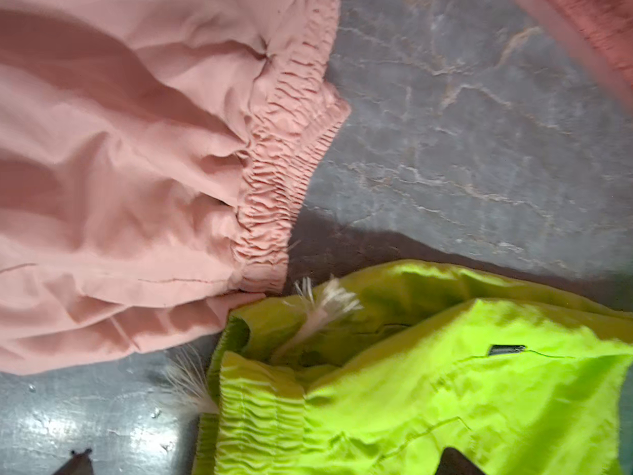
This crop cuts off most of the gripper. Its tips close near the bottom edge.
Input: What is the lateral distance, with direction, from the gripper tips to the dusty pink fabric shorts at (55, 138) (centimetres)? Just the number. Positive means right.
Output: -9.1
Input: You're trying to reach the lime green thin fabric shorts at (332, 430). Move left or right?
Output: right
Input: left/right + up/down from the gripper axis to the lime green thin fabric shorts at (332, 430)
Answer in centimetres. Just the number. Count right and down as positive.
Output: [4.1, 7.9]
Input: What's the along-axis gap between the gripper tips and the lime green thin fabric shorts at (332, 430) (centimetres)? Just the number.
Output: 8.0
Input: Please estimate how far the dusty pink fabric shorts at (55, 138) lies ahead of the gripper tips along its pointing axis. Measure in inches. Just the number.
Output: 4.0
